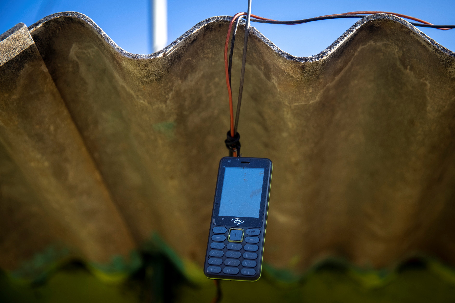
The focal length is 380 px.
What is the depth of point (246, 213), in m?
0.382
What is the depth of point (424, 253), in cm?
56.3
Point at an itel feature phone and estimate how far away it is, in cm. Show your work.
Position in the image: (238, 219)
Opposite edges: (230, 279), (247, 157)
Span in the image = sqrt((247 - 230)**2 + (279 - 157)**2) = 123 px
Physical span ~ 12.4 cm
Distance = focal length * physical span / span in the image = 380 * 12.4 / 123 = 38.3 cm
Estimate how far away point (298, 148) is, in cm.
45.5
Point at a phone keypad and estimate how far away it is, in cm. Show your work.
Position in the image: (234, 252)
Opposite edges: (208, 258), (261, 245)
Span in the image = sqrt((261 - 208)**2 + (258 - 245)**2) = 55 px
Physical span ~ 5.3 cm
Distance = focal length * physical span / span in the image = 380 * 5.3 / 55 = 36.6 cm
